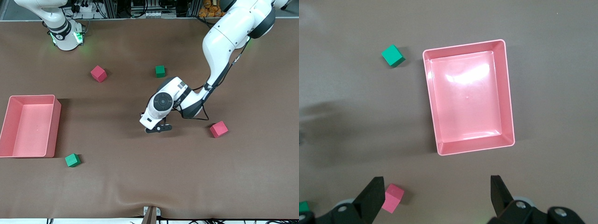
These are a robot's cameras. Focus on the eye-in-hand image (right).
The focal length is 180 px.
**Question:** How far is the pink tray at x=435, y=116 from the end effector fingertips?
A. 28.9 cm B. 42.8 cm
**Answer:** B.

